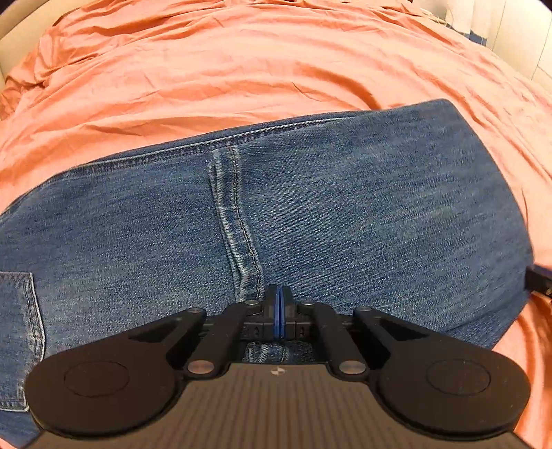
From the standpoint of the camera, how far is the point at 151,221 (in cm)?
16.3

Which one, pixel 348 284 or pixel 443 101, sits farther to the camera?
pixel 443 101

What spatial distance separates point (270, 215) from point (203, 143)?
8.4 cm

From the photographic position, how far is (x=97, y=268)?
0.487ft

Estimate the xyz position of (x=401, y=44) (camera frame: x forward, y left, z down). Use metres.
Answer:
(0.349, -0.236, -0.353)

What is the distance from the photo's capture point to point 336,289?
14.5 centimetres

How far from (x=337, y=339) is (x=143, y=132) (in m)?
0.258

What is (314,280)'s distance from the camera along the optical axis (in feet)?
0.486

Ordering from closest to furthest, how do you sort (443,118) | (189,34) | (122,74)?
(443,118) < (122,74) < (189,34)

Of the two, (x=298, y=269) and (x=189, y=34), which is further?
(x=189, y=34)

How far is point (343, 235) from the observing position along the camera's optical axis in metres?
0.160

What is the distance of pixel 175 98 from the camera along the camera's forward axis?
257 mm

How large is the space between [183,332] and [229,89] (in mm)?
268

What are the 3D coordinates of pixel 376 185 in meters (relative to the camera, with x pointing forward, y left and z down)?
(0.176, -0.073, -0.033)

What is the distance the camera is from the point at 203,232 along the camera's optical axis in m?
0.162

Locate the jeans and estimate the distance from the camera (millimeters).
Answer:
[345, 208], 169 millimeters

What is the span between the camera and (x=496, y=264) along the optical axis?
5.53 inches

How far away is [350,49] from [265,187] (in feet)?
1.020
